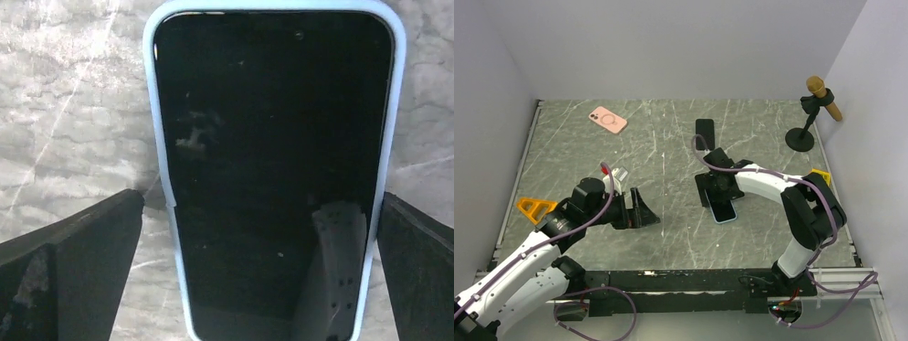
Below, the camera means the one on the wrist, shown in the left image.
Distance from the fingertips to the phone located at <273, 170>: 2 centimeters.
